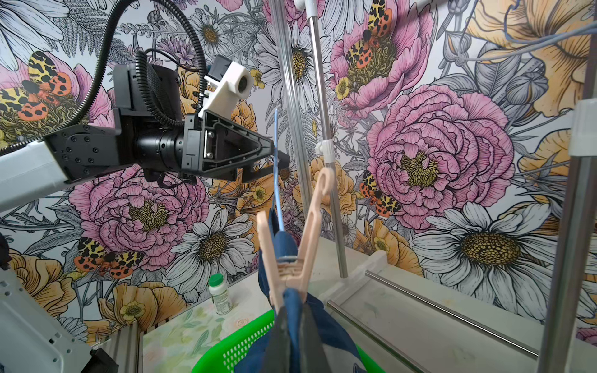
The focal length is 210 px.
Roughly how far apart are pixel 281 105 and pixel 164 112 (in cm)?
64.3

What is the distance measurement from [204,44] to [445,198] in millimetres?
826

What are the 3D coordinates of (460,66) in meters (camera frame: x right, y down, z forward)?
(0.353, -0.252, 0.439)

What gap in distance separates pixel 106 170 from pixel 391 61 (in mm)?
637

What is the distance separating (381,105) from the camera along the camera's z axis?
594 millimetres

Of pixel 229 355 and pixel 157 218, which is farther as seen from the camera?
pixel 157 218

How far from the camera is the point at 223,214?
2.517ft

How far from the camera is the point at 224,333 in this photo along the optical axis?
1.809 ft

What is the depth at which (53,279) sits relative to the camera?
21.19 inches

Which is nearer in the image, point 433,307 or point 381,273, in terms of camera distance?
point 433,307

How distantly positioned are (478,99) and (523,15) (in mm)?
127

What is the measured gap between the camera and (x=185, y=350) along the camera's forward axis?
0.521m

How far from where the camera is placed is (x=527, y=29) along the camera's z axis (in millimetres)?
359

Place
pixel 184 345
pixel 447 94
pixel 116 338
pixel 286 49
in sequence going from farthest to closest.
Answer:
pixel 286 49, pixel 116 338, pixel 184 345, pixel 447 94

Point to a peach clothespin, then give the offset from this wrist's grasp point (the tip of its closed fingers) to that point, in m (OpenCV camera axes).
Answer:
(310, 240), offset (0.008, -0.030, 0.005)

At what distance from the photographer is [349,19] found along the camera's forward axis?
0.604m

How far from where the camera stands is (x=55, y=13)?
1.610 ft

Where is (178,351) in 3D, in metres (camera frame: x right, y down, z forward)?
(-0.289, 0.365, 0.523)
